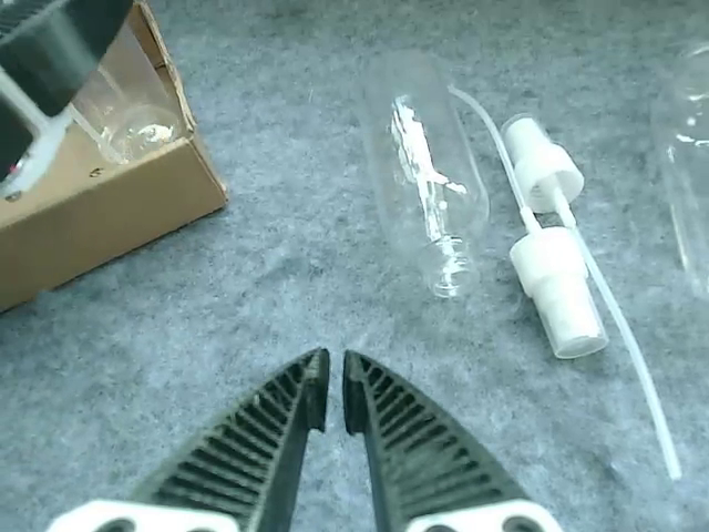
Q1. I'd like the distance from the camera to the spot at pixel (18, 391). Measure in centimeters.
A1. Its depth is about 20.1 cm.

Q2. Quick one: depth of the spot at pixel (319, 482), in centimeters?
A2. 16.1 cm from the camera.

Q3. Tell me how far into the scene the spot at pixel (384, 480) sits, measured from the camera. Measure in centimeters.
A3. It's 8.4 cm away.

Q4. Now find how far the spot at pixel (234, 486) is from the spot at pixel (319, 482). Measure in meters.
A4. About 0.085 m apart.

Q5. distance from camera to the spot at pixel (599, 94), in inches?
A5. 9.3 in.

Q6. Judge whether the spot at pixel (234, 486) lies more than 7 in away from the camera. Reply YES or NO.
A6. NO

